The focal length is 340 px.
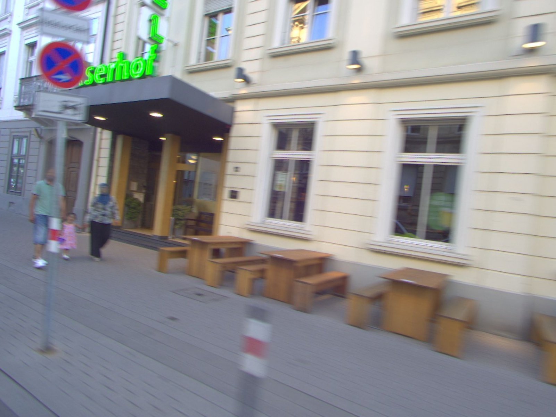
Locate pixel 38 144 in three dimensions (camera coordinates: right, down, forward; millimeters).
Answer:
(-9542, -2447, 14298)

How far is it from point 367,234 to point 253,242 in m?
2.69

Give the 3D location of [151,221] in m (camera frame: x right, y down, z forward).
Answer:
(-4.45, 0.45, 12.37)

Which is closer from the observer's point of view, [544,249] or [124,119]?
[544,249]

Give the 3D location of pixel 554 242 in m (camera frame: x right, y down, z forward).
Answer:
(4.17, 0.49, 4.95)

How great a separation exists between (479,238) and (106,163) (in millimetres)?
10972

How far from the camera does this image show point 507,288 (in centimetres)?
510

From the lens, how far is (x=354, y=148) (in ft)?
21.7

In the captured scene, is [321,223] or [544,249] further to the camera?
[321,223]

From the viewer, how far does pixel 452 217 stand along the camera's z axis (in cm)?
578

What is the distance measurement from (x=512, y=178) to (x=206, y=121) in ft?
20.9

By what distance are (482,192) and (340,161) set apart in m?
2.58

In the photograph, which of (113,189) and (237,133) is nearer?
(237,133)

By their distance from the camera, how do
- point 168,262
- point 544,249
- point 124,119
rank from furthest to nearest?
point 124,119, point 168,262, point 544,249

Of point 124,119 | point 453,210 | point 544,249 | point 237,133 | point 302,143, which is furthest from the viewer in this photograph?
point 124,119

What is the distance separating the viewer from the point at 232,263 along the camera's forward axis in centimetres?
662

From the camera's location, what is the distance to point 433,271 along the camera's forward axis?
5.71 meters

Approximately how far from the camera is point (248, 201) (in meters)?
8.06

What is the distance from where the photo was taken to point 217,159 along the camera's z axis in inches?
434

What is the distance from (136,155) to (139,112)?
4221mm

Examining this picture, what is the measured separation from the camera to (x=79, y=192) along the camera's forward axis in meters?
12.4

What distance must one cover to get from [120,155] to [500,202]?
35.1ft

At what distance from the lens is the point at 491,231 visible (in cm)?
528
